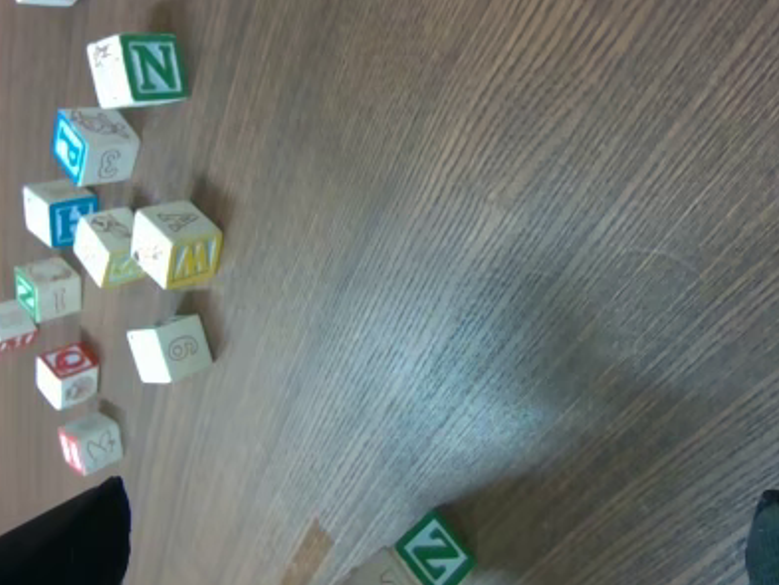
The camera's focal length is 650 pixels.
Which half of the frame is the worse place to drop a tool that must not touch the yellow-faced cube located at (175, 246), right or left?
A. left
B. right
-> A
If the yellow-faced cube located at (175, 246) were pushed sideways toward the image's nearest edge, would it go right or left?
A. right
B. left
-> B
